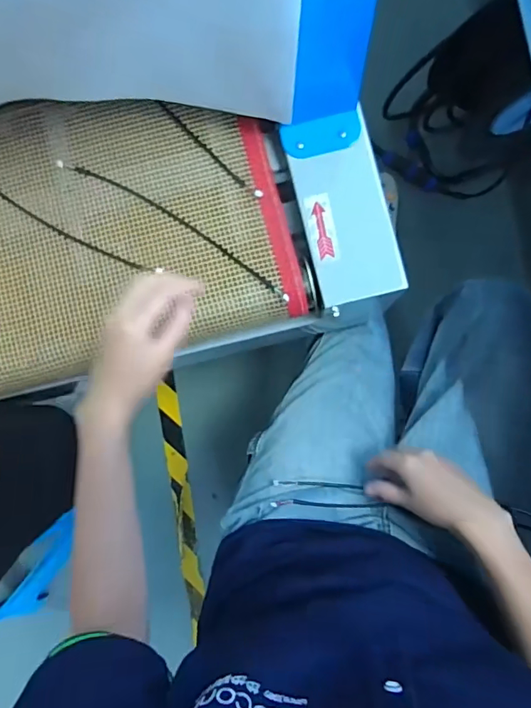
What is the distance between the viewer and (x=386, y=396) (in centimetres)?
63.1

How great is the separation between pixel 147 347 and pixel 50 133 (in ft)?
0.957

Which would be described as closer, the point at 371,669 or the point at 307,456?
the point at 371,669

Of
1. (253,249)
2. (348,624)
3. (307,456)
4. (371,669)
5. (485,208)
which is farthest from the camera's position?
(485,208)

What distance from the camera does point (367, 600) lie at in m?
0.401

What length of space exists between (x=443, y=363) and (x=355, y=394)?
116 millimetres

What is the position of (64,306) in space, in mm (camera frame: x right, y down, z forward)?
(-206, -49, 519)

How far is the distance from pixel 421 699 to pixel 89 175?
0.530 metres

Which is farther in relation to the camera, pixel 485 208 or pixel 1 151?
pixel 485 208

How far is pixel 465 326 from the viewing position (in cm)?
55.5

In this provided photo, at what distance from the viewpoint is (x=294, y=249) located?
19.34 inches

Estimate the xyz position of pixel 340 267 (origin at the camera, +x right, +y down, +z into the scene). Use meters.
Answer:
(0.075, -0.084, 0.481)

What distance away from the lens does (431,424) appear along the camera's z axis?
0.551 meters

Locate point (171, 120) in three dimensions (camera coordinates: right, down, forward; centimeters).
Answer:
(-9.7, -24.3, 52.2)

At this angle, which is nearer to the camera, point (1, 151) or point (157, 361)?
point (157, 361)

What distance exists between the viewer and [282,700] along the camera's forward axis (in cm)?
30.1

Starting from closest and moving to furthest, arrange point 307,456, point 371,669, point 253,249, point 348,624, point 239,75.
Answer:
point 371,669
point 348,624
point 239,75
point 253,249
point 307,456

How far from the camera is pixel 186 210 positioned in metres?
0.510

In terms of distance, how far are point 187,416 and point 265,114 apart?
2.324 ft

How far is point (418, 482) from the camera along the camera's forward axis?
453 mm

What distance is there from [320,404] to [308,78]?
1.153ft

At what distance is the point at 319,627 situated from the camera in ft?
1.230

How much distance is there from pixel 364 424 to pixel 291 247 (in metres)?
0.241
